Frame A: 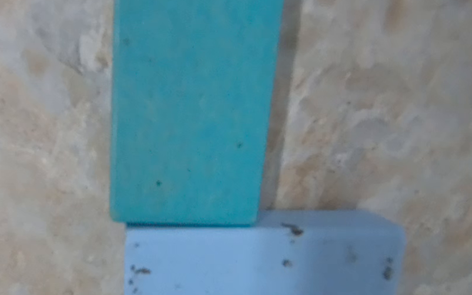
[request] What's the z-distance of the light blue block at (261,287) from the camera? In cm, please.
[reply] 8.2
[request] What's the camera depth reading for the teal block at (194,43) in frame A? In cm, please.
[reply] 7.2
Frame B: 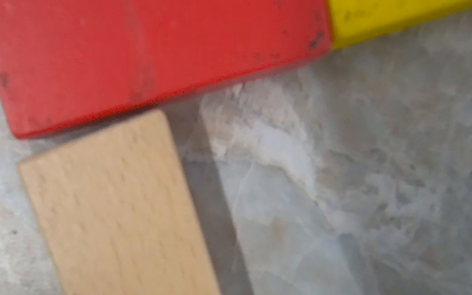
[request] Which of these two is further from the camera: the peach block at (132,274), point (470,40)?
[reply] point (470,40)
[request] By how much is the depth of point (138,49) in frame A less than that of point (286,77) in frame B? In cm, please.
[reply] 2.1
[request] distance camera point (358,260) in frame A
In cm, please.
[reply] 8.7
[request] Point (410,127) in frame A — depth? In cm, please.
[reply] 10.3
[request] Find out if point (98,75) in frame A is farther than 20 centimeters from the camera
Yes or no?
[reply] No
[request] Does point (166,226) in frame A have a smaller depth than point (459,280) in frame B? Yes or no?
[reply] Yes
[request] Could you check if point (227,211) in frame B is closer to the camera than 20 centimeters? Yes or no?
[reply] Yes
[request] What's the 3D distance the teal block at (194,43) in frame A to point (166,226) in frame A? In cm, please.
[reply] 3.2
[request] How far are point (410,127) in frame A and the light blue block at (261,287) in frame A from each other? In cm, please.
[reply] 5.2
